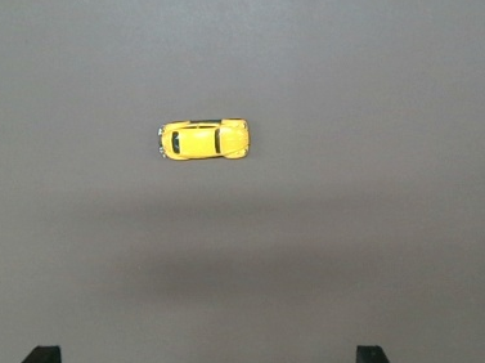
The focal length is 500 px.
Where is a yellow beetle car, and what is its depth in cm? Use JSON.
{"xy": [205, 139], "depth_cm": 58.6}
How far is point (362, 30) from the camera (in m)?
0.60
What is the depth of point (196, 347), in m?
0.68
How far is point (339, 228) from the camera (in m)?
0.65
